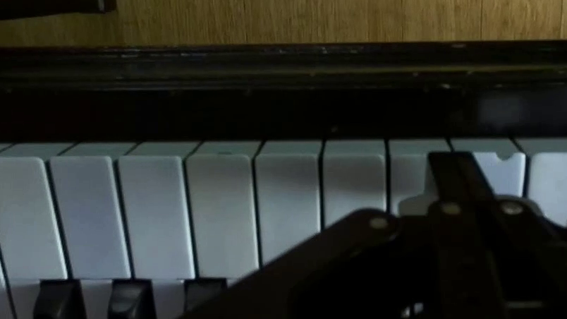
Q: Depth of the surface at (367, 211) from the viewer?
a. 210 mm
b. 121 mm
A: b.
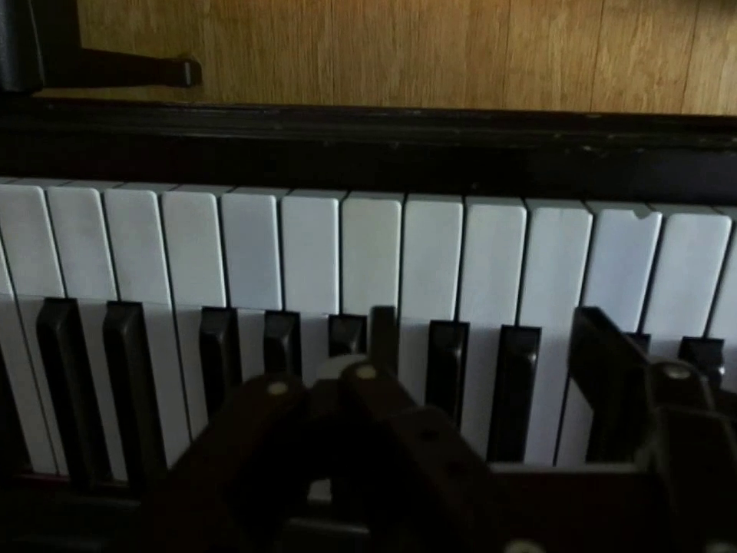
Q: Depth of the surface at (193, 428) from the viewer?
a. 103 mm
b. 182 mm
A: a.
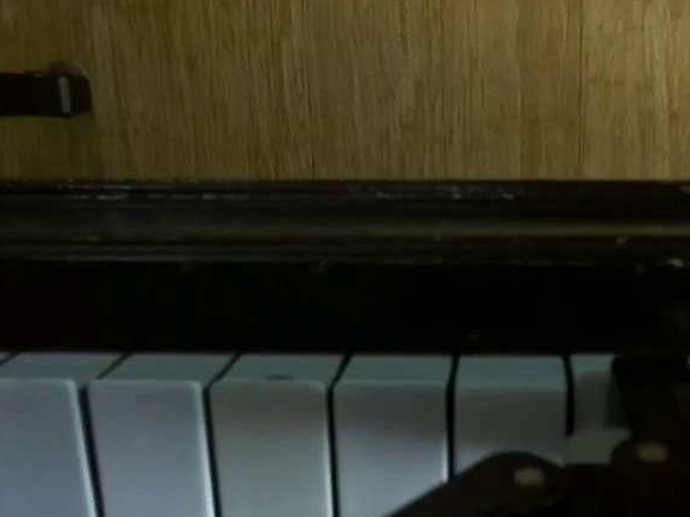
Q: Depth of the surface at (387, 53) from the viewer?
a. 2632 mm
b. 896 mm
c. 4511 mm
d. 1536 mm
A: b.
